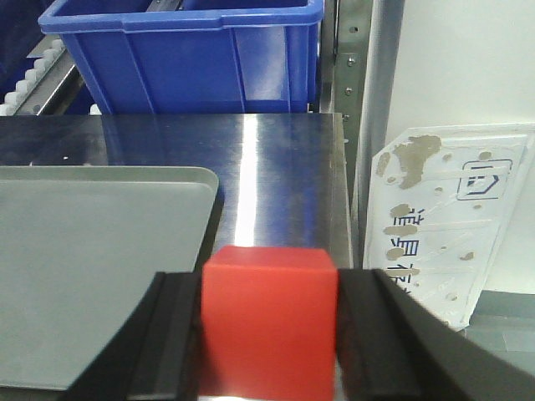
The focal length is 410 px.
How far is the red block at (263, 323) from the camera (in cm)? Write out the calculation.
Physical span ≈ 3.1 cm
Opposite edges: (202, 322), (334, 325)
Apparent span = √((334 - 202)² + (325 - 322)²) = 132 px
Distance from the camera = focal length · physical span / apparent span = 410 · 3.1 / 132 = 9.6 cm
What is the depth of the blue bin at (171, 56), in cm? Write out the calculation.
Physical span ≈ 31.4 cm
Opposite edges: (73, 56), (317, 56)
Apparent span = 317 - 73 = 244 px
Distance from the camera = focal length · physical span / apparent span = 410 · 31.4 / 244 = 52.8 cm
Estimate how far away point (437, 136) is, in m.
0.803
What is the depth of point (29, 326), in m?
0.322
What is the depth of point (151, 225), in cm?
40.9
